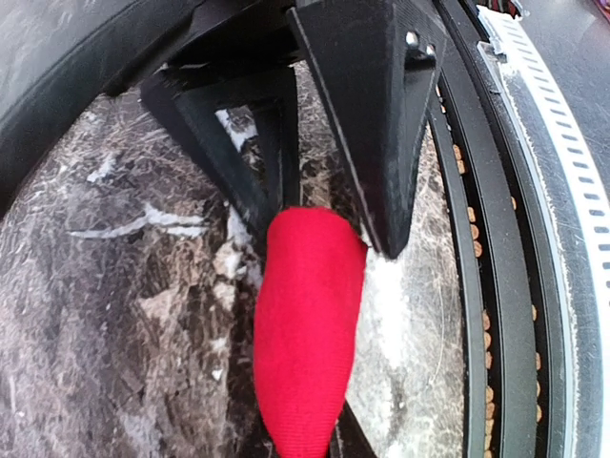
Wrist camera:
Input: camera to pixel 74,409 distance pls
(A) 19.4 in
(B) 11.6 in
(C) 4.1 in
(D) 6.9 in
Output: C
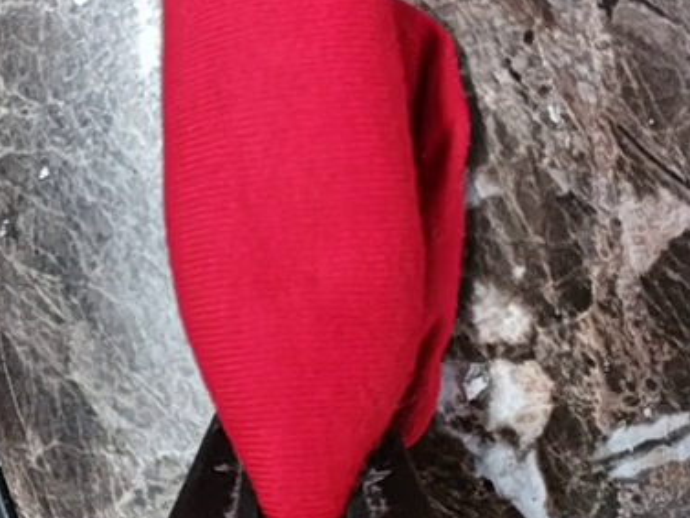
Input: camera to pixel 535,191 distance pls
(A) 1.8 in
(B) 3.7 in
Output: B
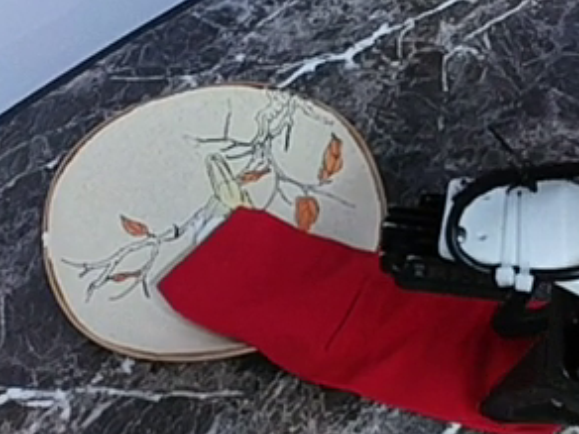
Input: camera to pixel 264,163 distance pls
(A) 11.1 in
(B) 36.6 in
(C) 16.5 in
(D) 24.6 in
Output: C
